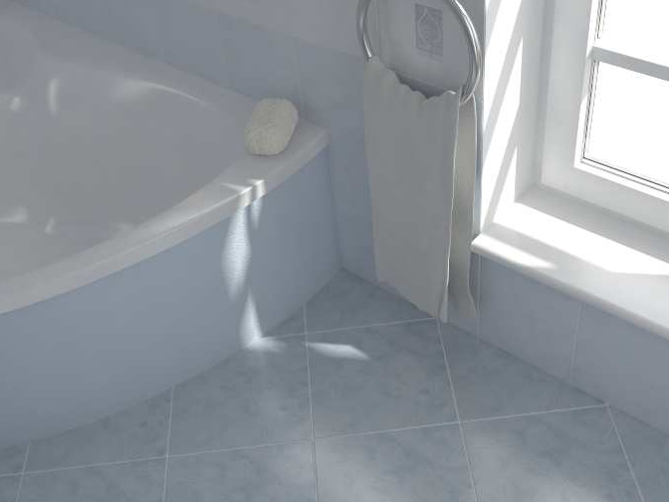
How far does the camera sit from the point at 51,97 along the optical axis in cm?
249

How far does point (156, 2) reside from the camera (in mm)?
2282

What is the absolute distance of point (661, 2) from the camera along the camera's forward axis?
1.59m

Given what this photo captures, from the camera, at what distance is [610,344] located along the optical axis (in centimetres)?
186

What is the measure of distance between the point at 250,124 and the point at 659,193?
894mm

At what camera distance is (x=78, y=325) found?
1.89m

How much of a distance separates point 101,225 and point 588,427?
4.81ft

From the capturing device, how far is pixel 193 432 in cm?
202

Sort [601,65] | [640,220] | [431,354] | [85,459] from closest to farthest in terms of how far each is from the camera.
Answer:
[601,65] < [640,220] < [85,459] < [431,354]

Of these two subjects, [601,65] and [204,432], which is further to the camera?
[204,432]

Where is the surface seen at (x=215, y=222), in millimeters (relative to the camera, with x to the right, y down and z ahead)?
(-260, -61, 1936)

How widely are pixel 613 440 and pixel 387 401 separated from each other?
1.66ft

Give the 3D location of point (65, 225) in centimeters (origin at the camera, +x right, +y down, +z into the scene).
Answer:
(-79, -7, 259)

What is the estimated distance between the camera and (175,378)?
2125 mm

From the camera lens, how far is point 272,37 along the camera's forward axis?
6.72 feet

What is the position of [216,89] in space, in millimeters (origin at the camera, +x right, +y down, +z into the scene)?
(-302, -413, 2289)

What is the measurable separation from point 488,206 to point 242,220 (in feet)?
1.80

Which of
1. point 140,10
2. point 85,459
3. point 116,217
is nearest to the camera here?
point 85,459

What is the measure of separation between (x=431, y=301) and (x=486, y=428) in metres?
0.32

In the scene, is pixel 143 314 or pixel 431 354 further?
pixel 431 354

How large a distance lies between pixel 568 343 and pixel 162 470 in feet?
3.11

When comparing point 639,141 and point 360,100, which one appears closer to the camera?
point 639,141

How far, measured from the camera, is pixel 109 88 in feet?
7.97
